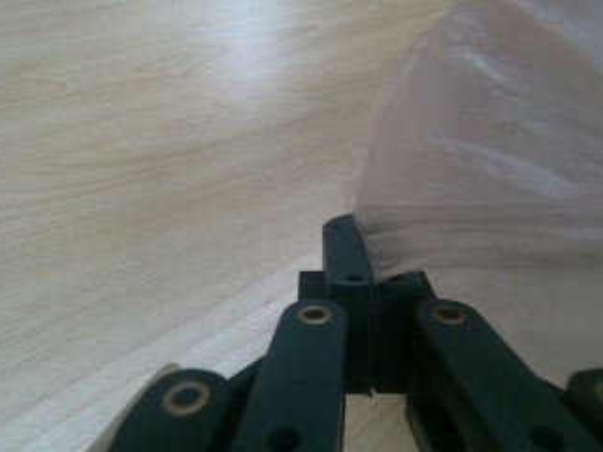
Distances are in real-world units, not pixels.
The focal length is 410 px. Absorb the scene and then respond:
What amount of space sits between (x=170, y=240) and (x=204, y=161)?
5.0 cm

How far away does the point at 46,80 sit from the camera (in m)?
0.225

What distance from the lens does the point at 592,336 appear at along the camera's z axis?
18.5 cm

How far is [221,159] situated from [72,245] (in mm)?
82

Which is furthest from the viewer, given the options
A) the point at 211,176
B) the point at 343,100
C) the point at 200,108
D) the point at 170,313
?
the point at 343,100

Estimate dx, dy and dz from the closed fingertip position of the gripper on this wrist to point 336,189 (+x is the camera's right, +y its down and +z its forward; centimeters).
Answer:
(0.5, -2.6, 11.0)

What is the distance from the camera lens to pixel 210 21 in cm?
27.9

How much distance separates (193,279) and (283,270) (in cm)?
4.1

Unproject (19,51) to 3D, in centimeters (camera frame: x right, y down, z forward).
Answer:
(-15.9, -9.8, 23.2)

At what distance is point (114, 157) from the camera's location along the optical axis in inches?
8.14

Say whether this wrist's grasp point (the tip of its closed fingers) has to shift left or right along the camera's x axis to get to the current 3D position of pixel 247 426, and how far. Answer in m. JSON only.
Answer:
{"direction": "left", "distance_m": 0.021}

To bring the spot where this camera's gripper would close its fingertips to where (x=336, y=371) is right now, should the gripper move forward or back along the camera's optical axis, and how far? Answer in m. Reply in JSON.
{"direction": "back", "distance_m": 0.053}

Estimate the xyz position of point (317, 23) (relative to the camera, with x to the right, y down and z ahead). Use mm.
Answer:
(12, -151, 302)

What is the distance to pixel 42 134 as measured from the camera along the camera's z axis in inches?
8.11

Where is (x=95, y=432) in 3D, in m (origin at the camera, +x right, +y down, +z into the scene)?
(-0.073, 0.073, 0.145)

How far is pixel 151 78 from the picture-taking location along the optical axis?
0.241m

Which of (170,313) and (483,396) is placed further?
(170,313)

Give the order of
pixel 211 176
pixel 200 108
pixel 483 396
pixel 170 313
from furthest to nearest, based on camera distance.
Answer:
pixel 200 108 > pixel 211 176 > pixel 170 313 > pixel 483 396

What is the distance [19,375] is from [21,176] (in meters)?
0.092

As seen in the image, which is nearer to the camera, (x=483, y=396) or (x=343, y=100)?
(x=483, y=396)

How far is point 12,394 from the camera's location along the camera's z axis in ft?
0.481

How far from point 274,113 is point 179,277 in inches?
4.57

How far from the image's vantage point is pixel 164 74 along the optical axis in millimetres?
244

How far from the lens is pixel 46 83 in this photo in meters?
0.224

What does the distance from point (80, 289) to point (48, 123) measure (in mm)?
96

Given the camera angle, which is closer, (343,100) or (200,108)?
(200,108)

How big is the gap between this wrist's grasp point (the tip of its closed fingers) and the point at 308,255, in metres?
0.087
